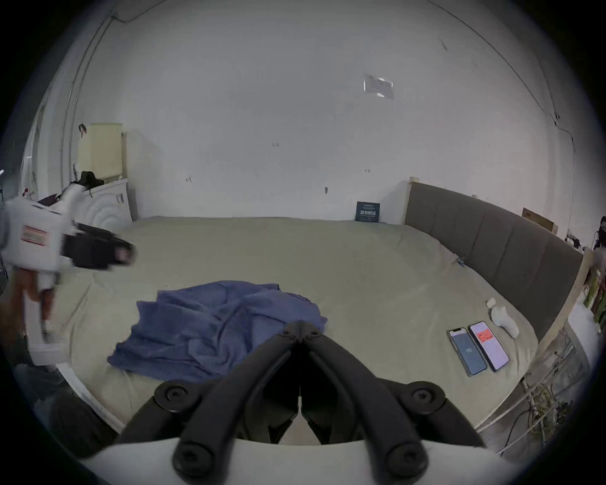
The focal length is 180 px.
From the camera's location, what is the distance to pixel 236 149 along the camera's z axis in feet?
3.38

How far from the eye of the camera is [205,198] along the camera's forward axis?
3.778 feet

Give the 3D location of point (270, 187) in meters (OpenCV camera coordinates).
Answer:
(-0.213, -0.370, 1.147)

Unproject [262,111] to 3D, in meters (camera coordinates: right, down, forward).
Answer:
(-0.262, -0.843, 0.935)

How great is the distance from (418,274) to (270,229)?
0.73 m

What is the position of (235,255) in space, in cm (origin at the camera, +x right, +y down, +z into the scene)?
(-25.3, 4.6, 64.6)

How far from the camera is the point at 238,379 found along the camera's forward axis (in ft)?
0.17

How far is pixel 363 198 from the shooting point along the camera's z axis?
1192mm

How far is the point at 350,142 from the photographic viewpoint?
1.04 meters

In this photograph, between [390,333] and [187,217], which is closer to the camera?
[390,333]

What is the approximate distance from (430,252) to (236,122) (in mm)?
1337

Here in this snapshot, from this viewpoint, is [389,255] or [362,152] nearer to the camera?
[389,255]

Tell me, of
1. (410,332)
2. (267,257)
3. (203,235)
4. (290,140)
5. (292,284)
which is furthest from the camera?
(290,140)

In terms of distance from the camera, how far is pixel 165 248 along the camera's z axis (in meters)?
0.65

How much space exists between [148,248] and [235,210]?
665 mm

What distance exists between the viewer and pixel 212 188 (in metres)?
1.13

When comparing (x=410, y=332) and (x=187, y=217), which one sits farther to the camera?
(x=187, y=217)

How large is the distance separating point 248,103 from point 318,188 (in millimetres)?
760

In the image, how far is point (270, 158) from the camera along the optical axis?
1.07 meters

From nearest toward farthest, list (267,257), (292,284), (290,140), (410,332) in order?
(410,332), (292,284), (267,257), (290,140)

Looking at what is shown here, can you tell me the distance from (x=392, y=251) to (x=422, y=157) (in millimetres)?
924

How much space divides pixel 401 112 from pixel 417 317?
1.31 m

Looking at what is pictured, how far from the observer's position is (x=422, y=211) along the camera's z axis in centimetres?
95.7
